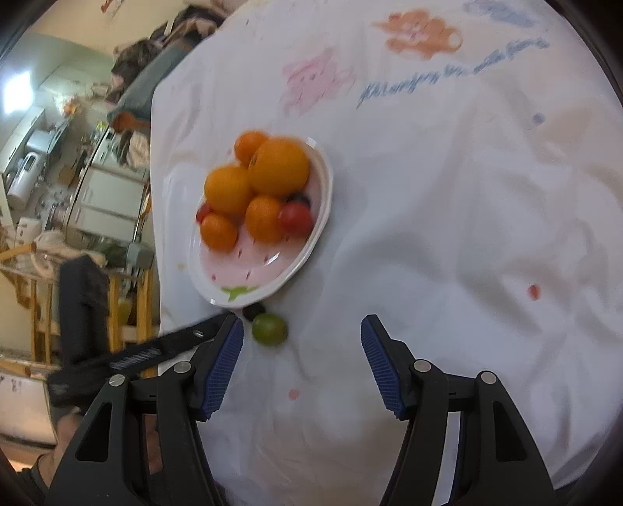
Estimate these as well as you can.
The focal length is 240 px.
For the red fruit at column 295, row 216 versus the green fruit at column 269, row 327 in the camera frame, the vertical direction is up.
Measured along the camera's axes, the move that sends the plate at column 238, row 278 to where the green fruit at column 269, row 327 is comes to 39 millimeters to the right, 37 millimeters down and 53 millimeters back.
